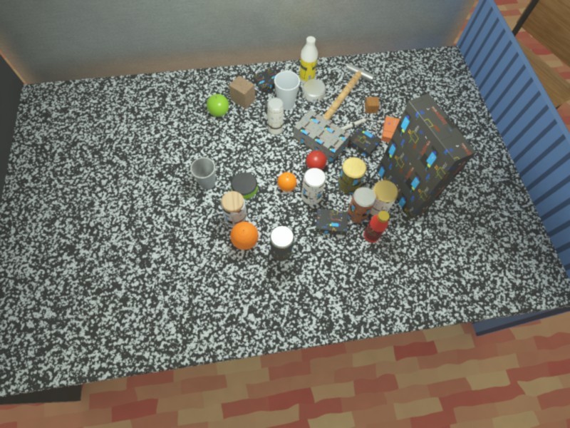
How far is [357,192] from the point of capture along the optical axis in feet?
3.627

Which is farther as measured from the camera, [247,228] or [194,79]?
[194,79]

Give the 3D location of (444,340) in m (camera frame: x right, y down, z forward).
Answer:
(0.701, 0.557, 1.670)

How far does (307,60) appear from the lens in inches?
52.67

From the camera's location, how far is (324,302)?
108.9 centimetres

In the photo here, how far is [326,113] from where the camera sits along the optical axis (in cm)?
135.2

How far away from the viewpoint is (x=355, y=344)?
5.425 ft

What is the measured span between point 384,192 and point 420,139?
0.636ft

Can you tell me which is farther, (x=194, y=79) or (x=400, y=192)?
(x=194, y=79)

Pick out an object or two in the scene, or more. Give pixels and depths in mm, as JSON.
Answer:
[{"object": "can", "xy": [351, 175], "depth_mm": 1145}, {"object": "box", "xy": [242, 92], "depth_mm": 1313}]

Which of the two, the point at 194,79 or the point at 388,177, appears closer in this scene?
the point at 388,177

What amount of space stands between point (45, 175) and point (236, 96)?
0.683m

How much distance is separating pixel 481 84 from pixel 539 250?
2.145 feet

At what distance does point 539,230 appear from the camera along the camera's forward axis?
3.955 ft

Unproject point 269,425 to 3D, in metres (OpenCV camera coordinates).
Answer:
(-0.061, 0.842, 1.513)

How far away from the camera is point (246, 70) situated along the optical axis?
4.791 ft

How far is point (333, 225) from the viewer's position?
116.2cm

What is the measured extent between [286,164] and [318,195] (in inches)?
7.34
